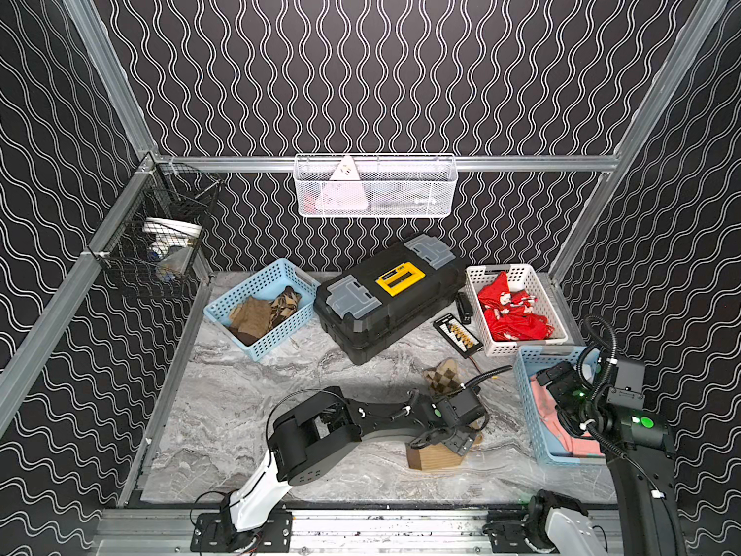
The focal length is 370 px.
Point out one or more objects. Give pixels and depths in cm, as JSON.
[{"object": "red white striped sock", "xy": [512, 326], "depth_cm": 100.1}, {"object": "red santa sock", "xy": [497, 304], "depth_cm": 103.4}, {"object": "brown sock", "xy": [249, 319], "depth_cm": 100.5}, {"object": "tan argyle sock", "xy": [286, 303], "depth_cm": 106.4}, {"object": "black toolbox yellow handle", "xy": [353, 307], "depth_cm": 90.9}, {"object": "black stapler", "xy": [463, 306], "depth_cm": 110.2}]
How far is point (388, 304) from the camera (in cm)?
92.1
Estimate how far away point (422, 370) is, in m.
1.00
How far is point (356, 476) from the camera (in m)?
0.83
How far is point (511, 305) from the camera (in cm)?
105.3
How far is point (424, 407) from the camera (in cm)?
66.5
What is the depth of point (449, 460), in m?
0.85
